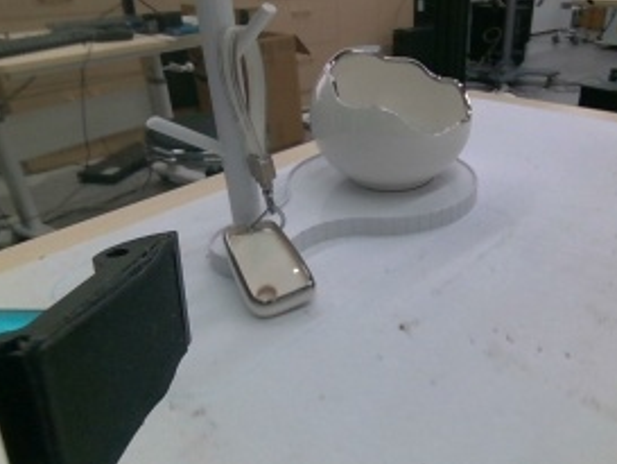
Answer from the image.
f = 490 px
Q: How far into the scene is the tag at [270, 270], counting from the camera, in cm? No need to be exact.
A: It's roughly 31 centimetres from the lens.
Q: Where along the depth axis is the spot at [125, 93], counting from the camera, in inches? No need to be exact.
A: 74 inches, roughly.
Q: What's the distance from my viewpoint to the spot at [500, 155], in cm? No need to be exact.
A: Looks like 50 centimetres.
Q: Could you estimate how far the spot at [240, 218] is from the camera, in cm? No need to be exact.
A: 34 centimetres from the camera.
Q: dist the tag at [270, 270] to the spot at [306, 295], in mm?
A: That's roughly 29 millimetres.
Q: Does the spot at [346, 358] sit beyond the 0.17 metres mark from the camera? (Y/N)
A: Y
